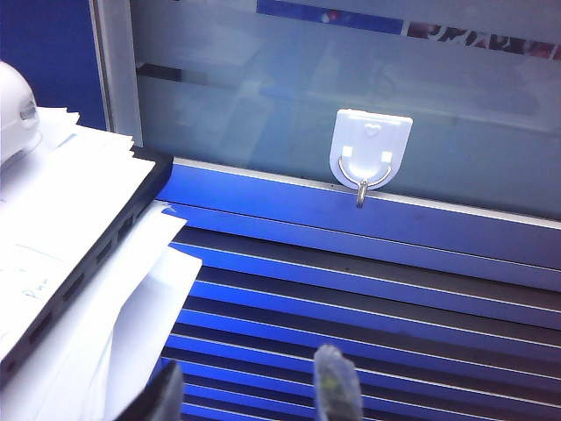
From the viewpoint of this photo, pixel 444,248 is 15.9 inches away.
Between pixel 85,305 and pixel 313,184, the one lying at greater depth is pixel 313,184.
Along the optical axis, pixel 334,238 is offset behind pixel 81,293 by 8.5 inches.
From pixel 334,238 to pixel 130,75 it is 9.8 inches.
The distance separating pixel 313,184 and pixel 85,305 is roughly 9.7 inches.
Measured from the camera, pixel 130,75 is 14.3 inches away.
